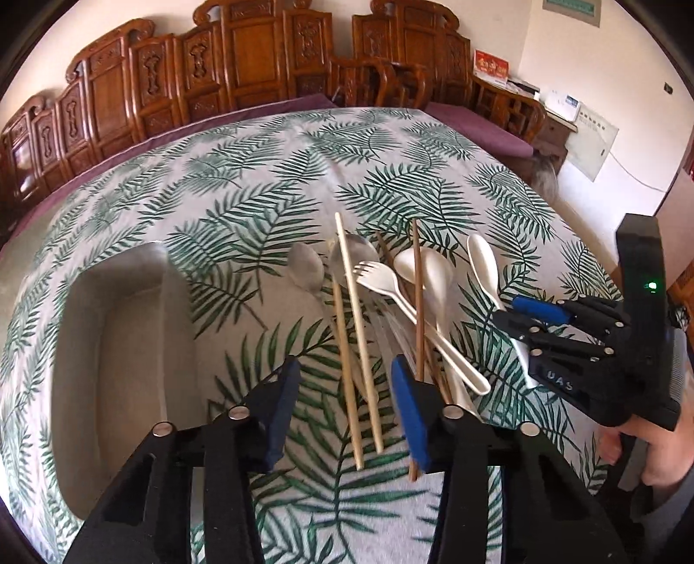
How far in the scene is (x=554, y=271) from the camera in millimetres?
252

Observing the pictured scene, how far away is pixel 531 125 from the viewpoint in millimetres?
820

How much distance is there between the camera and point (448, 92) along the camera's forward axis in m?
1.048

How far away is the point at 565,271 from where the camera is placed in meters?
0.254

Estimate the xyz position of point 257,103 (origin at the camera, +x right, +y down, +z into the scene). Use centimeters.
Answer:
(-38.1, -82.8, 88.3)

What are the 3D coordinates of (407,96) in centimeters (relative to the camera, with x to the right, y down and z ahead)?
(20.1, -65.7, 68.3)

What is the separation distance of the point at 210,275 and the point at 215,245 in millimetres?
39

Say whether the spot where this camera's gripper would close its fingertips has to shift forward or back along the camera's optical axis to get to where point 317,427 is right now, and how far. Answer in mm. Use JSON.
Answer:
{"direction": "forward", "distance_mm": 25}

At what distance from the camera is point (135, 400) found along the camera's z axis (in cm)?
14.6

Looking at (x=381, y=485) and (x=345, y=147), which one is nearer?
(x=381, y=485)

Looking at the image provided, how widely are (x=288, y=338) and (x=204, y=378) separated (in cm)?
7.1

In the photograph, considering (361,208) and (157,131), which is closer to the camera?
(361,208)

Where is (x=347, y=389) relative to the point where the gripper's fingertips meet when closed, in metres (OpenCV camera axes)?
(0.001, 0.027, 0.038)

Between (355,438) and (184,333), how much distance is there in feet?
0.454

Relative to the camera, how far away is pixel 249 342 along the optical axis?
187mm

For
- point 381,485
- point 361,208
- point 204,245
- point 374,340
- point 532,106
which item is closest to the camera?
point 381,485

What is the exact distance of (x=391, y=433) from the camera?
155 millimetres

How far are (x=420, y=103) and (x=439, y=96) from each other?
0.697 m

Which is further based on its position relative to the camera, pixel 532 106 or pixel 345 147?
pixel 532 106

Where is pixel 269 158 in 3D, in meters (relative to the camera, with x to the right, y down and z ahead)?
(-0.114, -0.204, 0.348)

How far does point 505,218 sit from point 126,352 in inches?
17.61

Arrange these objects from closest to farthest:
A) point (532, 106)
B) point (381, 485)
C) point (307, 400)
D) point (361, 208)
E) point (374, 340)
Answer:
point (381, 485)
point (307, 400)
point (374, 340)
point (361, 208)
point (532, 106)

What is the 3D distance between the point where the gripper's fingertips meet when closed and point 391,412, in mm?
61

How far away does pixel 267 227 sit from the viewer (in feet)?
0.849

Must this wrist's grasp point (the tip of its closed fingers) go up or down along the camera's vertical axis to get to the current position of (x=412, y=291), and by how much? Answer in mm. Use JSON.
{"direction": "up", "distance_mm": 38}

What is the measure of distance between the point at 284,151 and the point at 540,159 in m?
1.553

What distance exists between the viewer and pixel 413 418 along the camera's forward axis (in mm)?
83
